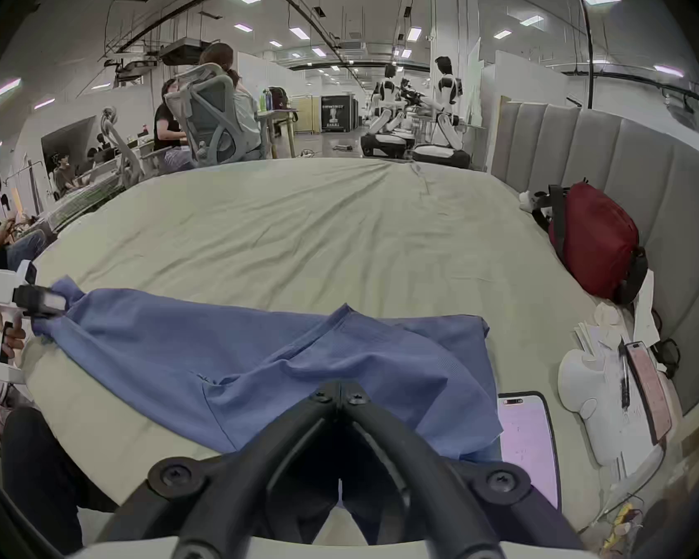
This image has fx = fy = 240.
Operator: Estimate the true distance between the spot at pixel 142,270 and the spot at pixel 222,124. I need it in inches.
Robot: 48
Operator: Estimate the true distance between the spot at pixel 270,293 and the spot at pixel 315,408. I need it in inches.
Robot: 8
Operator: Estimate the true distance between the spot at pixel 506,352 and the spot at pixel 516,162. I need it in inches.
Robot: 32
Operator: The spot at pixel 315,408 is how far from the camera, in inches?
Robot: 3
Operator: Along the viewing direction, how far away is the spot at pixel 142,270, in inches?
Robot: 12
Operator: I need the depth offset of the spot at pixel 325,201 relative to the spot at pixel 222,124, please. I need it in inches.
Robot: -21
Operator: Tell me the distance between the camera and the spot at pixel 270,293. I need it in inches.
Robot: 11
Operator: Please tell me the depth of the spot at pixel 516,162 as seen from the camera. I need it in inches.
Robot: 26
